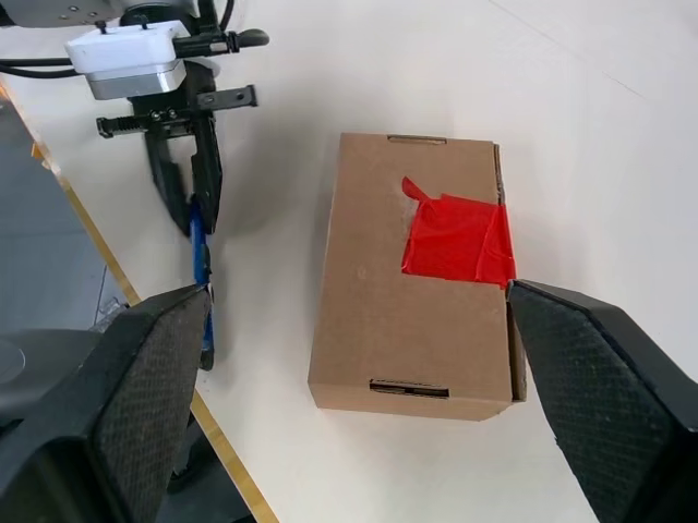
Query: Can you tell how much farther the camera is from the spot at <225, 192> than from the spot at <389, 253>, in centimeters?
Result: around 9.9 centimeters
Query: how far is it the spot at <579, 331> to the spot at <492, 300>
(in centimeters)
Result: around 13.6 centimeters
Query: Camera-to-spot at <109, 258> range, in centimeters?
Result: around 28.2 centimeters
